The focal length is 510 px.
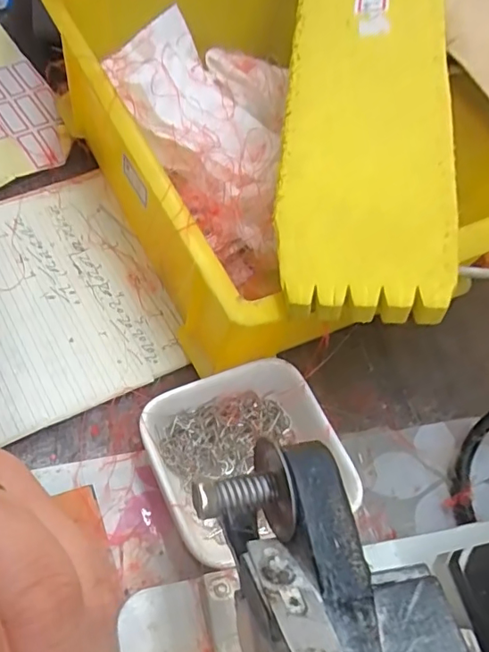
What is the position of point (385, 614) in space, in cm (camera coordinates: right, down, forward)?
(3.0, 6.5, 11.4)

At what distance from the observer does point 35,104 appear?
360 mm

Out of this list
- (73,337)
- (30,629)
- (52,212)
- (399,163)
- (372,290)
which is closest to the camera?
(30,629)

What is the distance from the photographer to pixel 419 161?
0.231 meters

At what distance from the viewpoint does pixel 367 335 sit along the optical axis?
308mm

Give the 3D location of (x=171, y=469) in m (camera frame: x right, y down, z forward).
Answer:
(-0.035, 0.069, 0.235)

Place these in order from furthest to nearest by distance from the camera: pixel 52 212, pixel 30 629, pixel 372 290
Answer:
1. pixel 52 212
2. pixel 372 290
3. pixel 30 629

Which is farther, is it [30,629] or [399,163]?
[399,163]

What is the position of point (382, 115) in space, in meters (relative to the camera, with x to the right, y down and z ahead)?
(0.053, -0.085, 0.245)

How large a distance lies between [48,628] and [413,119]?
235mm

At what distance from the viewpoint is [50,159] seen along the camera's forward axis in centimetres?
33.1

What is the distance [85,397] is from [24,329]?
0.054m

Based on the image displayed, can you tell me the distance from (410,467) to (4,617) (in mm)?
235

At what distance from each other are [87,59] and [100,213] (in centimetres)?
8.1

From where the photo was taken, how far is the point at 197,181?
306 millimetres

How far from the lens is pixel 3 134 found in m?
0.337

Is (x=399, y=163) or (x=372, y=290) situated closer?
(x=372, y=290)

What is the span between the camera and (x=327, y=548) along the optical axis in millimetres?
109

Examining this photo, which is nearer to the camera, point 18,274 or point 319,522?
point 319,522

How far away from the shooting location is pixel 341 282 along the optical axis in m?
0.203

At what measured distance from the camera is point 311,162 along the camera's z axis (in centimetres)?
23.5

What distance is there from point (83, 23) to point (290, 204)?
205 millimetres

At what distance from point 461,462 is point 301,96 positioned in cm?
18.8
